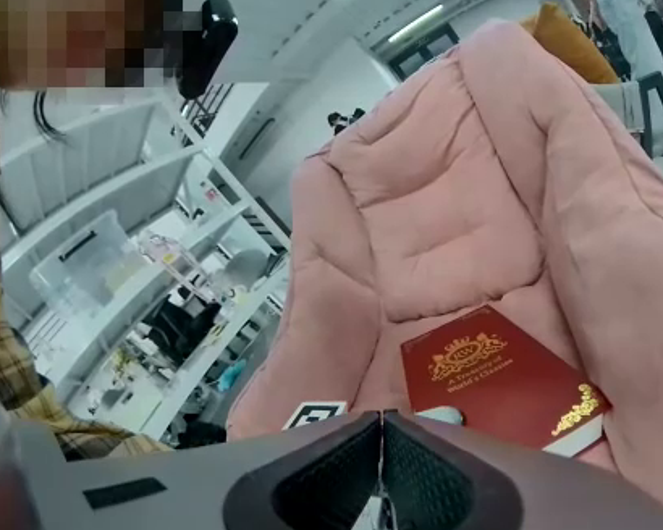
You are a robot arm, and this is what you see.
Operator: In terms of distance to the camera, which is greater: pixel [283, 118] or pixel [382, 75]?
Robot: pixel [283, 118]
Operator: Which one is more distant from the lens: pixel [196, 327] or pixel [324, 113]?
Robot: pixel [324, 113]
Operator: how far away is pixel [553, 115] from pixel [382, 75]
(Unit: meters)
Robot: 4.71
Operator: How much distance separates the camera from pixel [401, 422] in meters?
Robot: 0.09
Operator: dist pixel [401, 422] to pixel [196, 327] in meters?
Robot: 2.29
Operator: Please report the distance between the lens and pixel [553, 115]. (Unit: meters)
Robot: 0.21
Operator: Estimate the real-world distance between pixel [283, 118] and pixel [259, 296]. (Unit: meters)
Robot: 4.51
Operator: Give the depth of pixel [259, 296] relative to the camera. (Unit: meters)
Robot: 1.24
